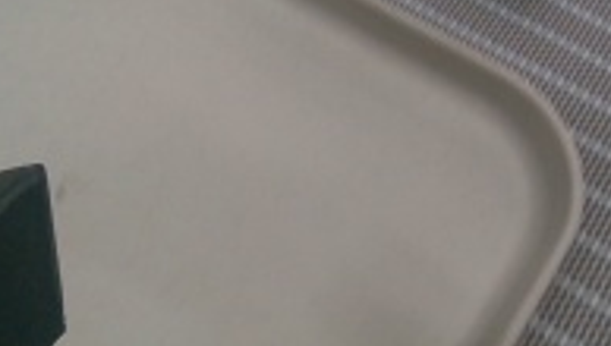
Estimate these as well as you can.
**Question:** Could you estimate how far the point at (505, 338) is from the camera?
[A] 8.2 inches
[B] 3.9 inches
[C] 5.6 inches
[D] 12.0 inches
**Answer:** C

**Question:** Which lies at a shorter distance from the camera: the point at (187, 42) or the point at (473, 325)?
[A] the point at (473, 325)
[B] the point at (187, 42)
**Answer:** A

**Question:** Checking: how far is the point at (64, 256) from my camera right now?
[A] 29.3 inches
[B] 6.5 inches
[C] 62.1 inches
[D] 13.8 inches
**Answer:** B

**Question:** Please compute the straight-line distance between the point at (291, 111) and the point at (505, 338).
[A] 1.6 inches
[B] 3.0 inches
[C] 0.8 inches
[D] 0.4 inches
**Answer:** B

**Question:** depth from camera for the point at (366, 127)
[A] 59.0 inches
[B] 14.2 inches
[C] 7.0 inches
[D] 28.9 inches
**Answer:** C

